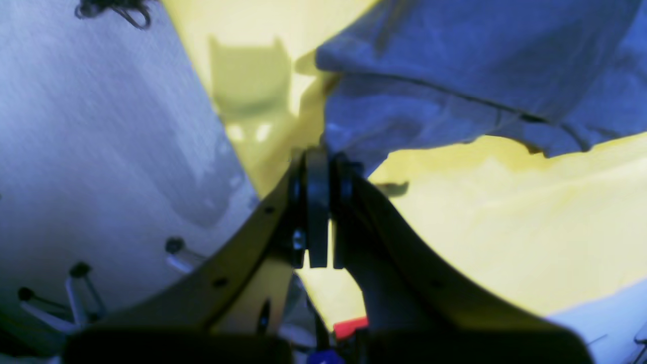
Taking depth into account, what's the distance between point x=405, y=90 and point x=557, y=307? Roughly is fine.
35cm.
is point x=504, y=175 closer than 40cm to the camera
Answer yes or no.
Yes.
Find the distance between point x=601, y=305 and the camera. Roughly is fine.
32cm.
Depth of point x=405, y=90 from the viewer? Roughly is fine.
13cm.
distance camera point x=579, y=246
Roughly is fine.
25cm.
